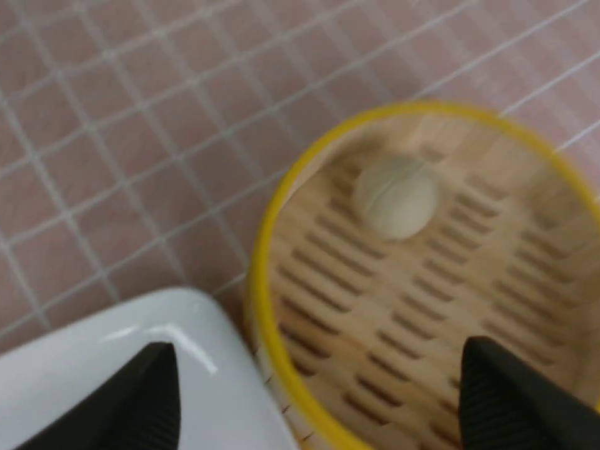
What's the z-distance of the surface at (394, 94) from the camera?
=> 465 millimeters
Quick one: how much further out is the surface at (407, 254) than the surface at (540, 398)?
=> 280 millimeters
How far do you reckon the surface at (173, 397) is from the surface at (176, 78)?
=> 368 millimeters
